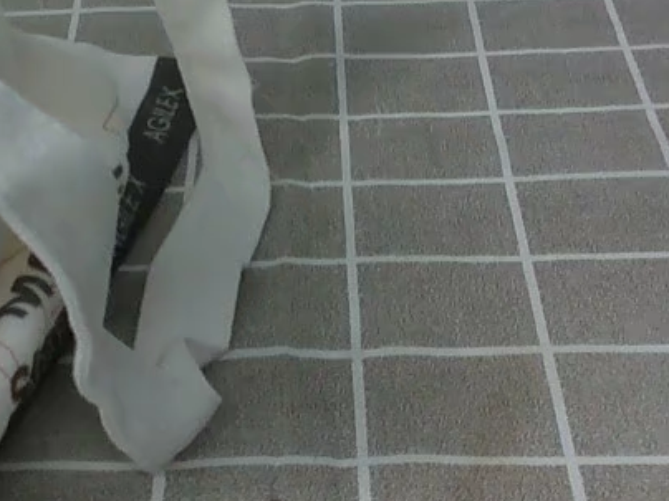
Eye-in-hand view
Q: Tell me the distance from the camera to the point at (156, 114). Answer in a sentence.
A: The point at (156, 114) has a depth from the camera of 47.6 centimetres.
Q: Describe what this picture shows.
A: A white strap or strip of fabric and a white item with a dark printed band lie at the left on a grey surface with a white grid pattern.
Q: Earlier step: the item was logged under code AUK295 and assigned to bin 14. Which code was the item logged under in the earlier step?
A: The item was logged under code AUK295.
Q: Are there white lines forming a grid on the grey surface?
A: Yes, white lines cross the grey surface in a grid.
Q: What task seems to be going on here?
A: Possibly handling a fabric item
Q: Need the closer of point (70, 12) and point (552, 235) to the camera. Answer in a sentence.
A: Between point (70, 12) and point (552, 235), the one closer to the camera is point (552, 235).
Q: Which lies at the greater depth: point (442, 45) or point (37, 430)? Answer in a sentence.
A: Between point (442, 45) and point (37, 430), the more distant from the lens is point (442, 45).
